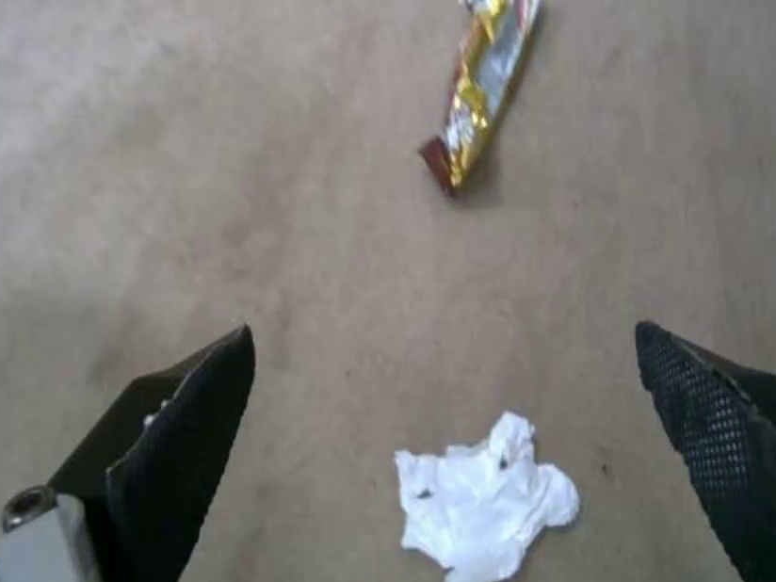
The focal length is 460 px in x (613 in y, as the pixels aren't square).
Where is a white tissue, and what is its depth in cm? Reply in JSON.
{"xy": [480, 504], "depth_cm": 26.1}
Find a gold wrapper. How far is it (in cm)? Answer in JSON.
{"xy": [480, 89], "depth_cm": 35.5}
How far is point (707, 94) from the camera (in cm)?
37.1
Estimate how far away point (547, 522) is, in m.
0.257
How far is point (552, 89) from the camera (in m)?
0.389
